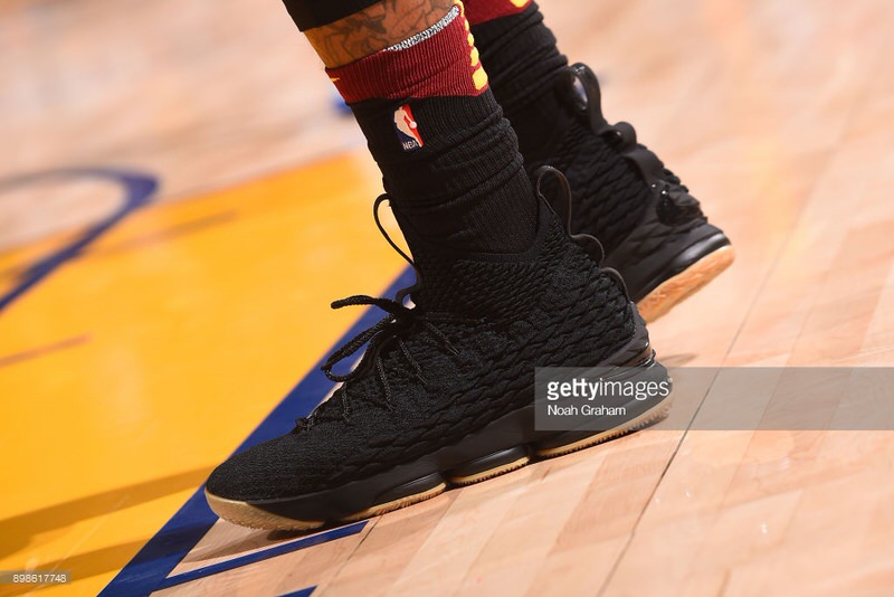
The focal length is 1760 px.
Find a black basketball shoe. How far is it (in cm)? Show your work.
Location: (447, 386)
Endpoints: (222, 517), (621, 285)
Span in the image = sqrt((621 - 222)^2 + (517 - 285)^2) = 462 px
Real span ≈ 32.0 cm
Depth = focal length * real span / span in the image = 1760 * 32.0 / 462 = 121.9 cm
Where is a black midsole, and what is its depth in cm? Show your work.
Location: (462, 449)
Endpoints: (264, 510), (659, 366)
Span in the image = sqrt((659 - 264)^2 + (510 - 366)^2) = 420 px
Real span ≈ 29.2 cm
Depth = focal length * real span / span in the image = 1760 * 29.2 / 420 = 122.4 cm
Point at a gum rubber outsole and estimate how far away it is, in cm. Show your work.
Location: (282, 522)
Endpoints: (225, 519), (667, 411)
Span in the image = sqrt((667 - 225)^2 + (519 - 411)^2) = 455 px
Real span ≈ 31.3 cm
Depth = focal length * real span / span in the image = 1760 * 31.3 / 455 = 121.1 cm
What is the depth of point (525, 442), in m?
1.229
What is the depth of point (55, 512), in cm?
142.5
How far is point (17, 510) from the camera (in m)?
1.457
